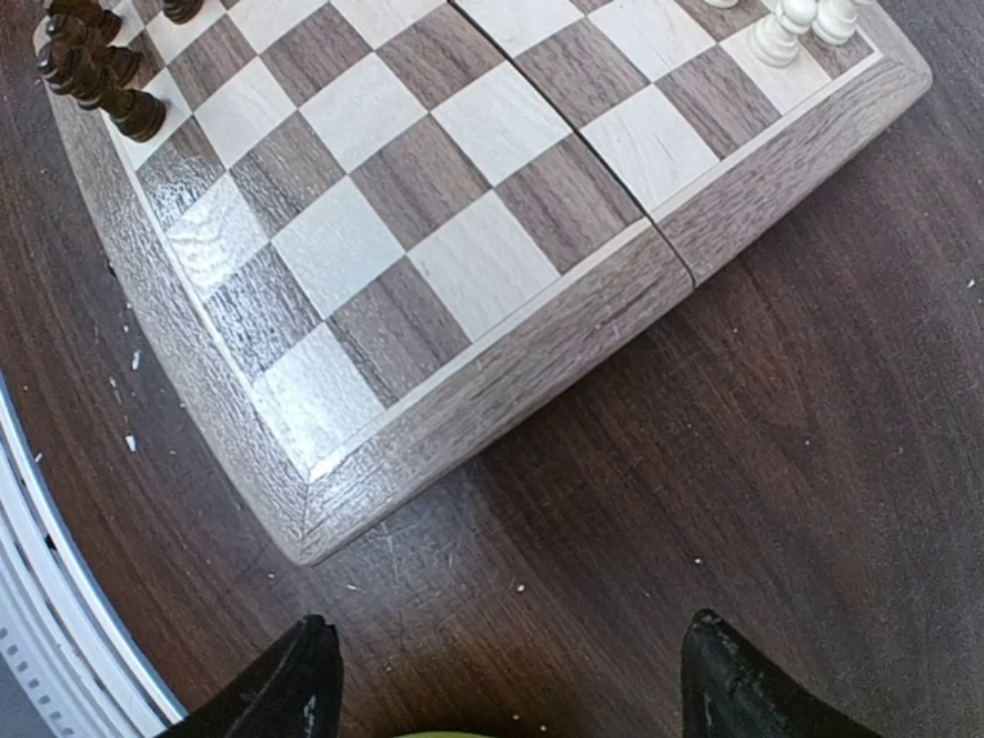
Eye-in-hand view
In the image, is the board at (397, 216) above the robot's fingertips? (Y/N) Y
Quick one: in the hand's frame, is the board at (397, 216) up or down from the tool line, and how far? up: 2.7 inches
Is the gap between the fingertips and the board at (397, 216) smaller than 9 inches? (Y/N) Y
